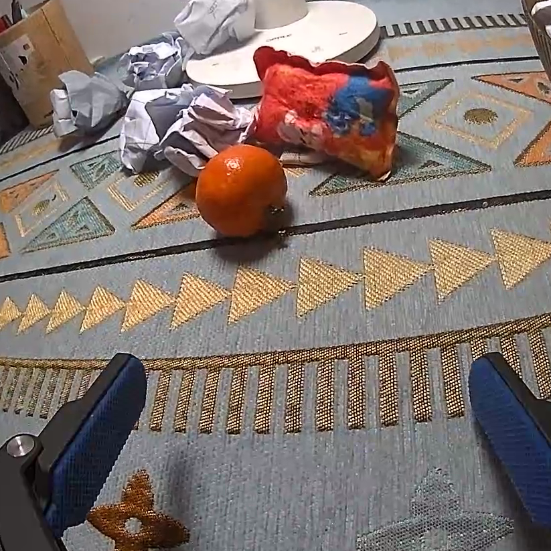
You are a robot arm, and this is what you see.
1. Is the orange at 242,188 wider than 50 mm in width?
No
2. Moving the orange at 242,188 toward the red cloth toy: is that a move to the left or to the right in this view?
right
